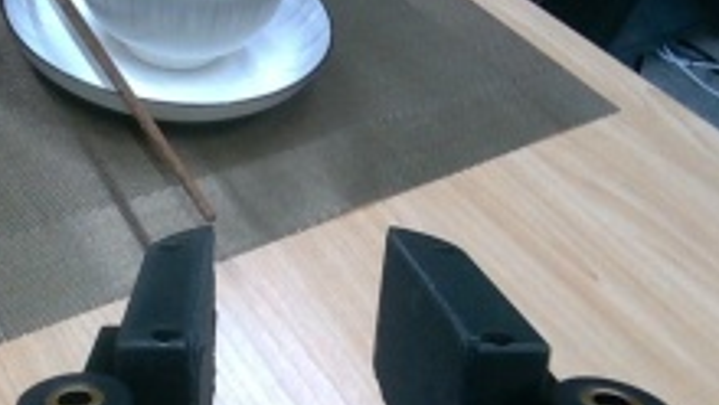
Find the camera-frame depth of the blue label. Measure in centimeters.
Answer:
can't see any blue label
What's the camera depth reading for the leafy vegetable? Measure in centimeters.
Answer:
not in this picture
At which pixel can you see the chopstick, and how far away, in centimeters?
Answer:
109,70, 32.3 cm
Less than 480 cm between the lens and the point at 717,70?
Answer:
yes
